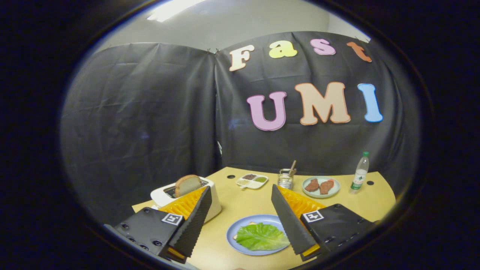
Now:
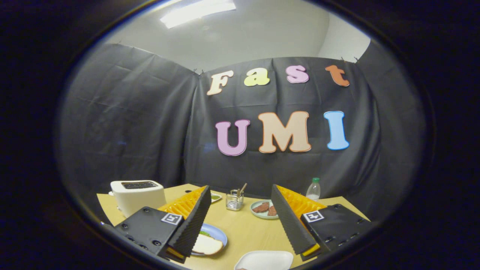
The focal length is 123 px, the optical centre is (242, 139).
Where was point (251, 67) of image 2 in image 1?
[272, 40]
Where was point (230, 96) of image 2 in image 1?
[257, 69]
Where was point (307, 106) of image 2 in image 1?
[341, 77]
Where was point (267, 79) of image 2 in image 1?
[294, 51]
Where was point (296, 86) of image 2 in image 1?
[325, 58]
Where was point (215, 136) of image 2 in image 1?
[248, 112]
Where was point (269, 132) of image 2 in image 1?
[308, 103]
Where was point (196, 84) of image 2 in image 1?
[214, 63]
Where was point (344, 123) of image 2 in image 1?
[376, 96]
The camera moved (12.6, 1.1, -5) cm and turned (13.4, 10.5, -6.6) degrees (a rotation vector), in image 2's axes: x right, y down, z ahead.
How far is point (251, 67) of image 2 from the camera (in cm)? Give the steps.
Match in image 1: (272, 40)
Lens distortion: too large to triangulate
Depth by eye ≈ 102.1 cm
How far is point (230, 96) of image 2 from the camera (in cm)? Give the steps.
Match in image 1: (257, 69)
Lens distortion: too large to triangulate
Depth by eye ≈ 103.7 cm
